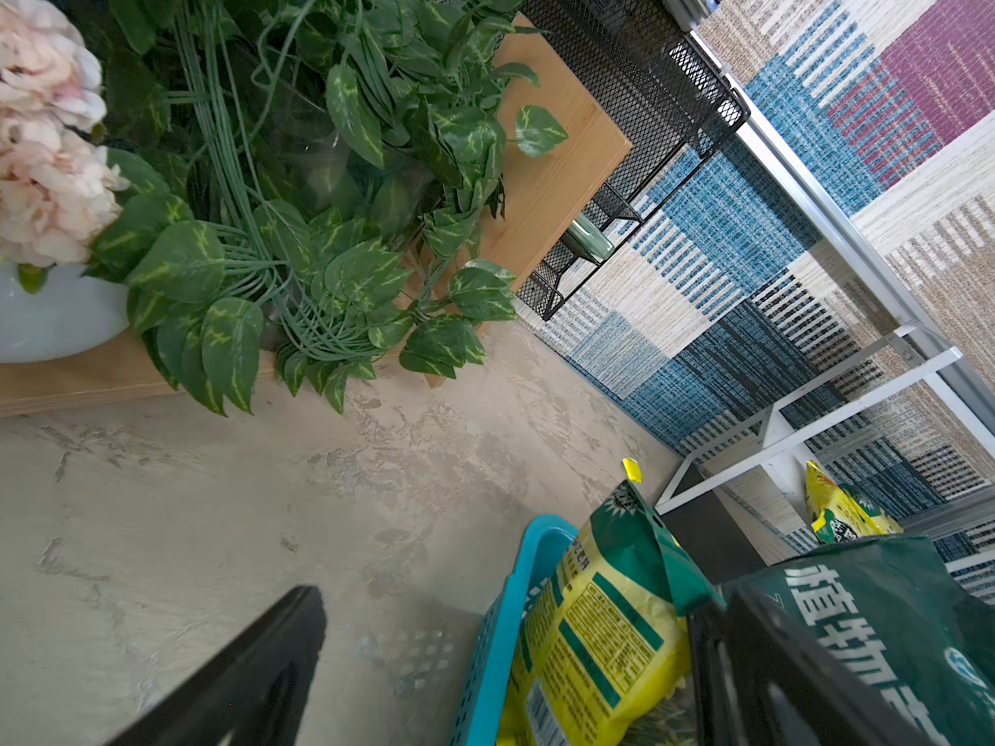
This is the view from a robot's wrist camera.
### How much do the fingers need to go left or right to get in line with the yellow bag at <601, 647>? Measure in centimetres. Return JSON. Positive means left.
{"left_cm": -3.6}

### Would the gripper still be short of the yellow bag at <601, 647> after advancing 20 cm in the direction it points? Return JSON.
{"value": false}

